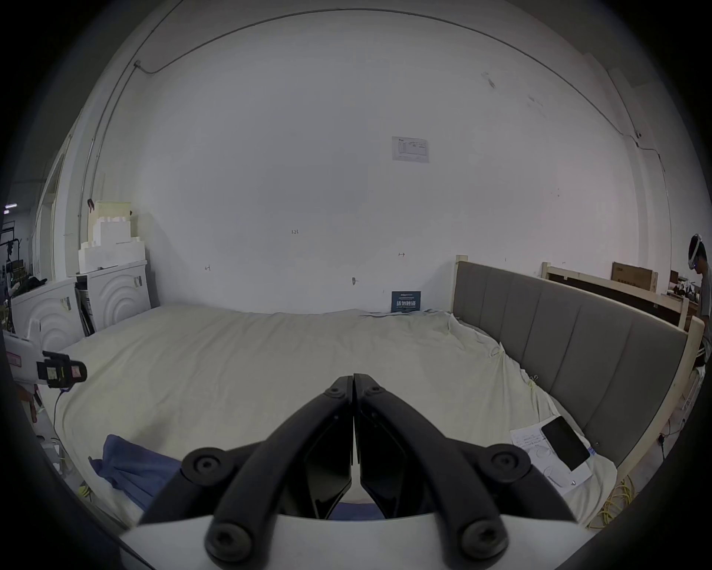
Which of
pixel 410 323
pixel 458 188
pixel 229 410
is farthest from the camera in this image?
pixel 458 188

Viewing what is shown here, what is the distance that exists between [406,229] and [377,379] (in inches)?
33.99

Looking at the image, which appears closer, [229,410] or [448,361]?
[229,410]

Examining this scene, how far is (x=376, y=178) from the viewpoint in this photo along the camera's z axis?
109.6cm

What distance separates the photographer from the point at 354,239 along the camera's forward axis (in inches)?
45.91

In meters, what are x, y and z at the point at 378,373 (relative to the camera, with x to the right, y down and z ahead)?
(0.066, 0.265, 0.597)

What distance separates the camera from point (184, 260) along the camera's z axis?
1173 millimetres

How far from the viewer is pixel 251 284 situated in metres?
1.208

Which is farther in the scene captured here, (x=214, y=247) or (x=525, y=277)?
(x=214, y=247)

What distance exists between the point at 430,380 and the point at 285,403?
402 millimetres

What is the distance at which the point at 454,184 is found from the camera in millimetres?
1098

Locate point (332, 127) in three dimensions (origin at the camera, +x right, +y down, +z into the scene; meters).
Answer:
(-0.145, -0.944, 1.022)

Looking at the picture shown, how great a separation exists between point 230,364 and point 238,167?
1154 millimetres

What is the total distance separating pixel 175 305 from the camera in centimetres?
113.1

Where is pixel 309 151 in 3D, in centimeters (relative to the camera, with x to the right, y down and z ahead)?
(-27.4, -78.6, 105.5)

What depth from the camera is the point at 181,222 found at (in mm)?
1118

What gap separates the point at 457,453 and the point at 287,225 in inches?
48.96

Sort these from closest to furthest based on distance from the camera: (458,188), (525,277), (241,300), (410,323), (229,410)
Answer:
1. (229,410)
2. (525,277)
3. (410,323)
4. (458,188)
5. (241,300)

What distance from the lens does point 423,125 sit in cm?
101.9

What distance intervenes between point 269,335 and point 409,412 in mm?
895

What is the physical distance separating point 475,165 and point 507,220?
16.66 inches

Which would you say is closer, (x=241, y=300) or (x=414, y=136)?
(x=414, y=136)

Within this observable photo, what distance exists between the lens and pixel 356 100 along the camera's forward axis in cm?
97.8
